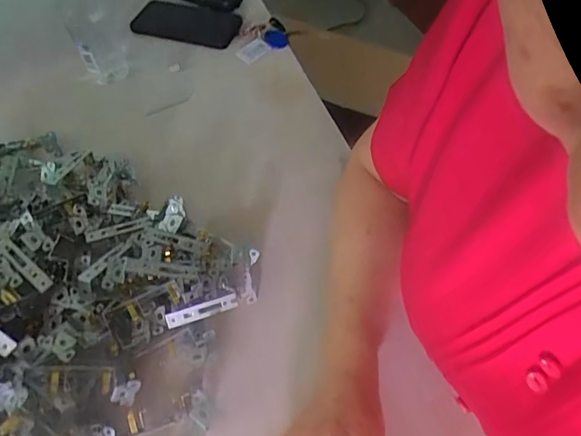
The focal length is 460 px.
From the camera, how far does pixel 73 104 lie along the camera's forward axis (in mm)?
700

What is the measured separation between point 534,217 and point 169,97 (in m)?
0.609

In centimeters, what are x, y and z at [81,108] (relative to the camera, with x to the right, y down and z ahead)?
(-32.1, -16.8, 71.5)

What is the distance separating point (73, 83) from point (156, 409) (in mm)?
447

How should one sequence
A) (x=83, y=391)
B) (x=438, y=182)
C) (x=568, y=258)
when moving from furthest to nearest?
(x=83, y=391)
(x=438, y=182)
(x=568, y=258)

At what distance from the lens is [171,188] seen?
574 millimetres

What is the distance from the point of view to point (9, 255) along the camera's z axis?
1.415 ft

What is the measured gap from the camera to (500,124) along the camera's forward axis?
0.835ft

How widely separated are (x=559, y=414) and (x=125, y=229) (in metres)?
0.415

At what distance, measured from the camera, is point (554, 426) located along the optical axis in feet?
0.817

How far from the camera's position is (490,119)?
10.23 inches

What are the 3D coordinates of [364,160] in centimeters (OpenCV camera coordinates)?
(7.6, -5.8, 47.3)

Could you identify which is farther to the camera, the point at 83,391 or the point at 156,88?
the point at 156,88

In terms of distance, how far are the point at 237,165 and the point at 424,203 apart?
13.53 inches

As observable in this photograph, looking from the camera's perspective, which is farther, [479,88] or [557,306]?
[479,88]

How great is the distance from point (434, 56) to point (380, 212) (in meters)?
0.178

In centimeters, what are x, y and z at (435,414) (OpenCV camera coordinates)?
(12.8, 17.4, 41.1)

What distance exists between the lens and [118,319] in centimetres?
43.3

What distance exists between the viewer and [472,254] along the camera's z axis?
27.2cm

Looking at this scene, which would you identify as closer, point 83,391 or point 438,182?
point 438,182

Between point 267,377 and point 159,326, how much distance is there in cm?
11.8

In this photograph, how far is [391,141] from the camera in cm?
37.2

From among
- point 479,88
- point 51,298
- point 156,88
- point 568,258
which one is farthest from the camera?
point 156,88
